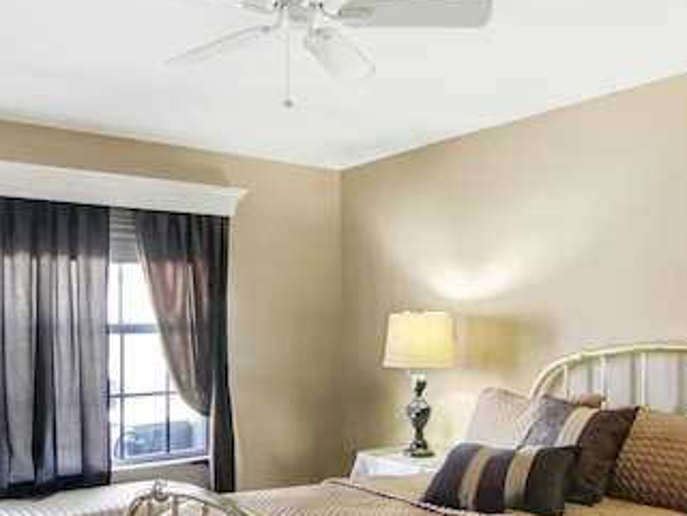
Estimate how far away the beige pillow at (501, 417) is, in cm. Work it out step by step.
Edge pixels: (511, 391), (493, 447)
Actual size ≈ 25.0 cm
Size in the image = √((511 - 493)² + (447 - 391)²) = 59 px
Focal length ≈ 740 px
Depth = focal length · actual size / size in the image = 740 · 25.0 / 59 = 313.6 cm
